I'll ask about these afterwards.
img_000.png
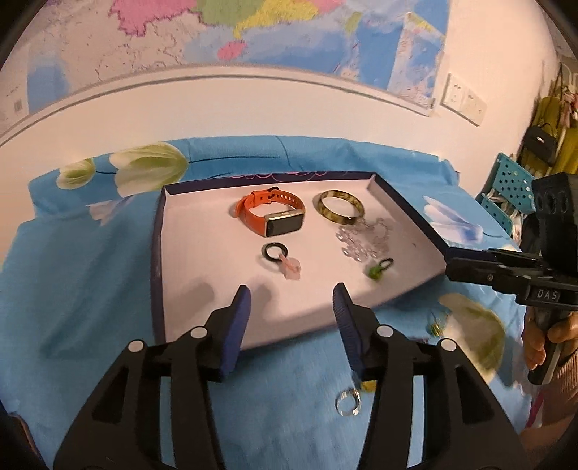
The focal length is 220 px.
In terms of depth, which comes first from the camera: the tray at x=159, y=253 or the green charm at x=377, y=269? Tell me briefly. The tray, I think.
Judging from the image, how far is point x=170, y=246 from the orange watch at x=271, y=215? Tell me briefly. Around 10.4 centimeters.
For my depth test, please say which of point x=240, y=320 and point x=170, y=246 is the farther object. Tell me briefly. Point x=170, y=246 is the more distant one.
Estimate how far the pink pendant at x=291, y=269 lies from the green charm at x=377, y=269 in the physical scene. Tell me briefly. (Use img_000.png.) Roughly 8.5 centimeters in a straight line.
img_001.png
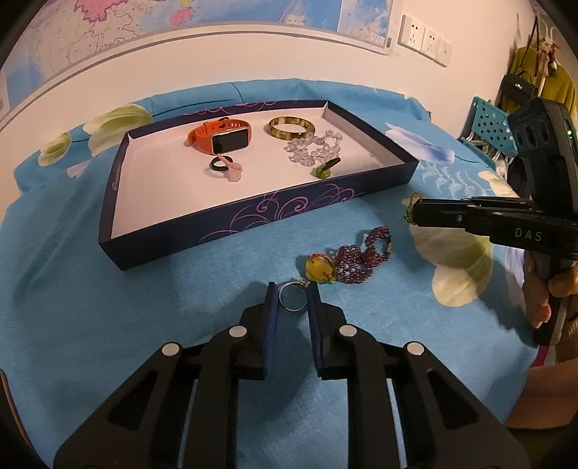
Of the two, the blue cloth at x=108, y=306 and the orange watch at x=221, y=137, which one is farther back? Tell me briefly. The orange watch, it's more distant.
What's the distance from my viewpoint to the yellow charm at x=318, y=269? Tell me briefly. That's 13.8 centimeters.
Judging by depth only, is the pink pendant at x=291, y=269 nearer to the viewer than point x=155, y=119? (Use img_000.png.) Yep
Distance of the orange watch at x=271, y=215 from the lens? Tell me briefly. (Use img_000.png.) I'd say 21.1 centimeters.
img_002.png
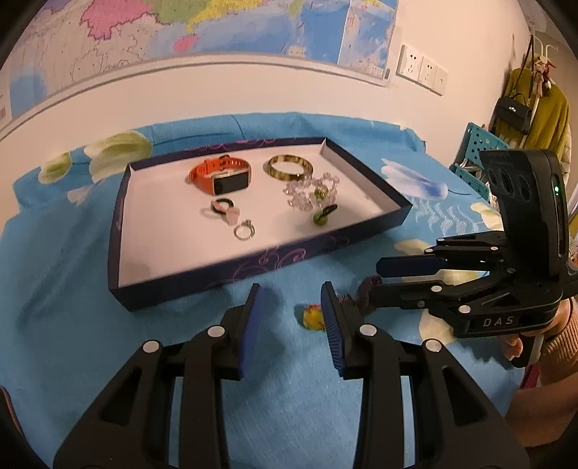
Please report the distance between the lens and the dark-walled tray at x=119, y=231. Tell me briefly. Somewhere near 15.1 centimeters.
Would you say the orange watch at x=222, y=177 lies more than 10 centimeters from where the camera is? Yep
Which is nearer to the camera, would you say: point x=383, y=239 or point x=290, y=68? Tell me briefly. It's point x=383, y=239.
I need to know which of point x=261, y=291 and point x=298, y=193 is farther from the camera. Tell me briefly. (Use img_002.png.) I think point x=298, y=193.
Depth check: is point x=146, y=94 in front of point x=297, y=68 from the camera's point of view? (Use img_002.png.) Yep
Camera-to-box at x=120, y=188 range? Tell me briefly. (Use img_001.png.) Approximately 16.0 centimeters.
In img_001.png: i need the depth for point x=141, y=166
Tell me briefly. 19.5 centimeters, roughly.
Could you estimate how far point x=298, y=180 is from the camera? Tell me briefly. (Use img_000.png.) About 27.9 centimeters.
